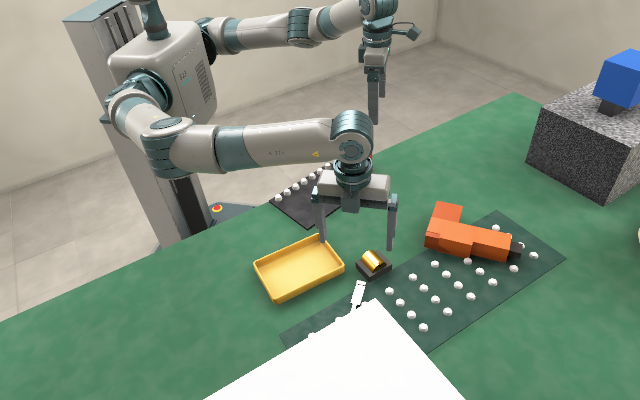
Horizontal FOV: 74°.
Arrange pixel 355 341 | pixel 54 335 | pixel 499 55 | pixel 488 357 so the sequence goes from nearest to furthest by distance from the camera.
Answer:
1. pixel 355 341
2. pixel 488 357
3. pixel 54 335
4. pixel 499 55

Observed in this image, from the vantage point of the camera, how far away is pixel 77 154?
9.187ft

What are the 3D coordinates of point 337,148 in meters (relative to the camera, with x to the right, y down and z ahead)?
(0.028, -0.082, 0.683)

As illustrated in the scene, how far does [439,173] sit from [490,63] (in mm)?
2564

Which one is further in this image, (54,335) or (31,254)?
(31,254)

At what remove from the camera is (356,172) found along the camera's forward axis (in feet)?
2.37

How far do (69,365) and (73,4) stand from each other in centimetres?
216.4

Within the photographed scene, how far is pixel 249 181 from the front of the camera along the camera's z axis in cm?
257.5

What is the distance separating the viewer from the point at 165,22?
4.008ft

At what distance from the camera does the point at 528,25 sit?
3.07 metres

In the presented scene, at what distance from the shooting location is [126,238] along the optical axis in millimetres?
2292

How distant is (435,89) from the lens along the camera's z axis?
3.23 m

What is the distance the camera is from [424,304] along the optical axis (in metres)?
1.00

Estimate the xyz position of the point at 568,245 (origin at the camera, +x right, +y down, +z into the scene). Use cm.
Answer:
(63.9, 11.7, 109.9)

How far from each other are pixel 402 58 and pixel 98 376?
11.165 ft

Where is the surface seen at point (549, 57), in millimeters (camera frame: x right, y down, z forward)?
(1629, -1012, 3033)

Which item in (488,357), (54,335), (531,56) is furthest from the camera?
(531,56)

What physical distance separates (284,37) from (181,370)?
92.5 cm

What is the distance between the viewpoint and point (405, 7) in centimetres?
355.2

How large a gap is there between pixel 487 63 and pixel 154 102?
3.14 metres

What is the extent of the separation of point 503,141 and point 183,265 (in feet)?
3.63

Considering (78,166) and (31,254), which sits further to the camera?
(78,166)

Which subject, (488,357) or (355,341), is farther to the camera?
(488,357)
